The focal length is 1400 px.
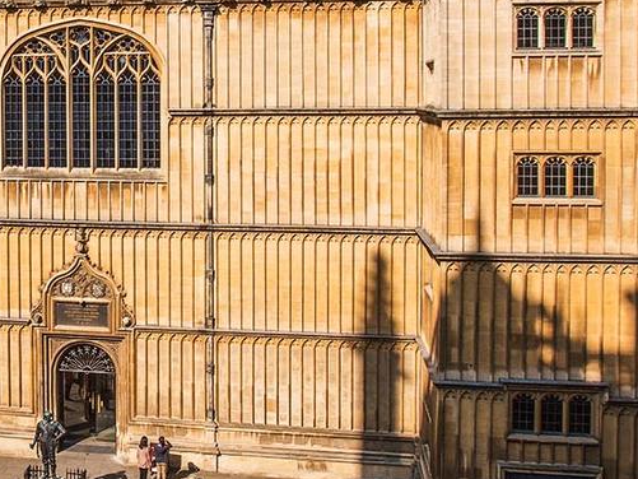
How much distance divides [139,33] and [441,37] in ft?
20.2

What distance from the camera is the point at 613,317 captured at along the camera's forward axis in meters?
21.9

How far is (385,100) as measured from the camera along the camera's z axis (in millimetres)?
24805

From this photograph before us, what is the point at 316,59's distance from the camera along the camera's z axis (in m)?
24.9

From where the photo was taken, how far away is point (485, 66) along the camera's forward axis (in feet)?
70.7

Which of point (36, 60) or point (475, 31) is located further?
point (36, 60)

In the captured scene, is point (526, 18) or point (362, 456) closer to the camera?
point (526, 18)

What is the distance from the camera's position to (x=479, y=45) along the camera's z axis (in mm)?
21508

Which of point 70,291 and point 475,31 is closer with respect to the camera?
point 475,31

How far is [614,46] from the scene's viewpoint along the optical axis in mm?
21502

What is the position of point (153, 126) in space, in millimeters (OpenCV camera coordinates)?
(-3014, -2071, 25609)

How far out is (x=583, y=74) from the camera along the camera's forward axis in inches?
851

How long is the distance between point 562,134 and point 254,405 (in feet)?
25.3

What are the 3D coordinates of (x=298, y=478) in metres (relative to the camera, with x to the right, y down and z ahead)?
(-0.40, 4.31, 25.70)

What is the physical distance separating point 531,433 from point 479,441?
0.78 meters

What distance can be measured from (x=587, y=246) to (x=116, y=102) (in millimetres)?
8840

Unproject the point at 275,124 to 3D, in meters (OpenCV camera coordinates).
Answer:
(-0.78, -2.04, 25.09)

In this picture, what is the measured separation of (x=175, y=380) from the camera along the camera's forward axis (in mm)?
25897

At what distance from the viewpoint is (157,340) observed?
2585 cm

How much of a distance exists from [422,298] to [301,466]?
12.6 ft

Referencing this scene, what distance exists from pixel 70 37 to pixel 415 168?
6.67 meters
